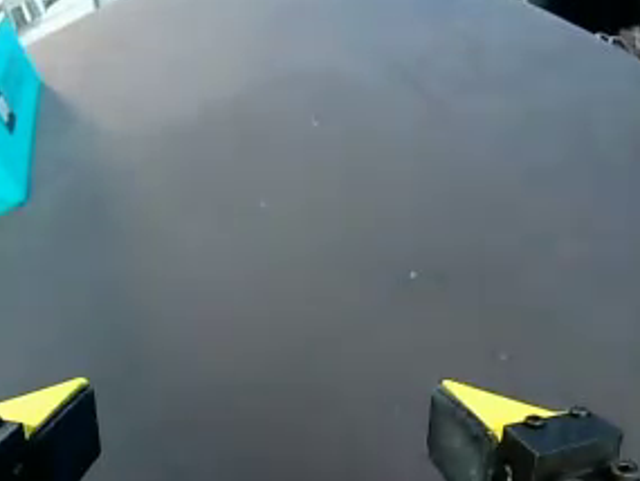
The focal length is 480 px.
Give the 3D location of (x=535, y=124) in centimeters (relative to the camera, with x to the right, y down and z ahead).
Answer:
(18.7, -9.5, 36.9)

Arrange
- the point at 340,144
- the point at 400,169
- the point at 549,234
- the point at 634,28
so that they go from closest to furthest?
the point at 549,234 → the point at 400,169 → the point at 340,144 → the point at 634,28

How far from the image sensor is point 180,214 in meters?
0.373

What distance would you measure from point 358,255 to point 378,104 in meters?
0.175

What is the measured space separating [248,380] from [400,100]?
0.941 feet

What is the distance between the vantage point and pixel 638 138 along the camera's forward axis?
33.6 cm

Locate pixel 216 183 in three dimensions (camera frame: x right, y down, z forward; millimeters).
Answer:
(-86, -48, 391)

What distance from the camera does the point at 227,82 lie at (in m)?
0.506

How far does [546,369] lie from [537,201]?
0.425 ft

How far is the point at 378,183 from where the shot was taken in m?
0.356

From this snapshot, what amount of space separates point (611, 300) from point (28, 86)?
28.90 inches

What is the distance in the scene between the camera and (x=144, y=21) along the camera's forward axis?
720 millimetres

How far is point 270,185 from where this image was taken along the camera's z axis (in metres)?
0.377

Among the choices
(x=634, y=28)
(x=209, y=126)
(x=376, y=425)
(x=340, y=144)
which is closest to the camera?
(x=376, y=425)

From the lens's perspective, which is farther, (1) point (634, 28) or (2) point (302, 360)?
(1) point (634, 28)

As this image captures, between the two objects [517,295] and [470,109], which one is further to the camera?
[470,109]

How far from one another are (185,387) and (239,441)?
0.051 meters

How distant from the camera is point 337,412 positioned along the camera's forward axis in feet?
0.812

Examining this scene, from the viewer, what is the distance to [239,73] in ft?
1.686

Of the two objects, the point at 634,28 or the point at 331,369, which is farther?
the point at 634,28

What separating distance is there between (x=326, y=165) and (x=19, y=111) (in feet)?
1.361

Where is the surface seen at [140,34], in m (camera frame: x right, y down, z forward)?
(-0.288, -0.334, 0.682)

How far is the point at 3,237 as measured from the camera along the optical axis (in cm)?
40.1
